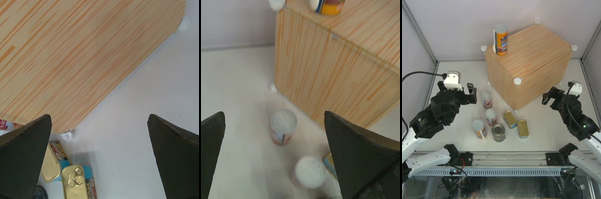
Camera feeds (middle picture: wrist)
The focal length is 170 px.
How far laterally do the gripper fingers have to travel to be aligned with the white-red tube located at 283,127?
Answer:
right: 0.8 inches
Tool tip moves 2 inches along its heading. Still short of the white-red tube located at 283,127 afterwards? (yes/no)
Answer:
yes
